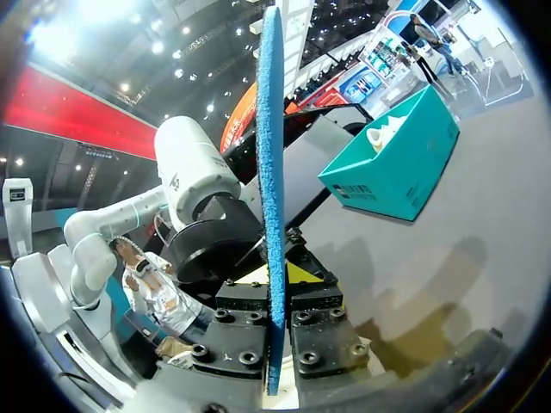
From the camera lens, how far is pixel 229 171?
0.225 m

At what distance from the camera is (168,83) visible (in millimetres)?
4079

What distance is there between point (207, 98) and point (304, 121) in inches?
184.82

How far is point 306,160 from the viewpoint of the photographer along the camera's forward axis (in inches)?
98.26

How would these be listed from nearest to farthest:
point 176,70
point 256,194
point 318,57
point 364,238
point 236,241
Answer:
point 236,241 → point 364,238 → point 256,194 → point 176,70 → point 318,57

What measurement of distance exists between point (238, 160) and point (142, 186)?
15.130ft

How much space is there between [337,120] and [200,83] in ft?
16.239

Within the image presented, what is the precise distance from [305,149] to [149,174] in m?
5.170

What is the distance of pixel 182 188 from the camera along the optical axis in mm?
189

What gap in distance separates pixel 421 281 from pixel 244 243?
22.5 cm

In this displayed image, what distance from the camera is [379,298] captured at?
20.6 centimetres

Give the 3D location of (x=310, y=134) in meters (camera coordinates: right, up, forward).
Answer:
(0.134, 0.277, 0.752)

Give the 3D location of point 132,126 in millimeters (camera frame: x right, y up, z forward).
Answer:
(-4763, 2318, 4144)

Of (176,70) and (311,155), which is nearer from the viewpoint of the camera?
(311,155)

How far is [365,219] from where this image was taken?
424mm

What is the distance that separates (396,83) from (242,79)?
5.568 m

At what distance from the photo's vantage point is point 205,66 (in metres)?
4.422

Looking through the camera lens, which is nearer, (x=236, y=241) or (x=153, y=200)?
(x=236, y=241)

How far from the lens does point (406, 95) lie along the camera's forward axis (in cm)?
424.8

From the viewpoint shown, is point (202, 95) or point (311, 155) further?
point (202, 95)

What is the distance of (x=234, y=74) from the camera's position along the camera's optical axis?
207.18 inches

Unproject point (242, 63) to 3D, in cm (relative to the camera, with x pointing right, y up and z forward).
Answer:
(-130.5, 477.6, 507.2)

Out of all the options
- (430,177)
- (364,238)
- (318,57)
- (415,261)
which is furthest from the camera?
(318,57)
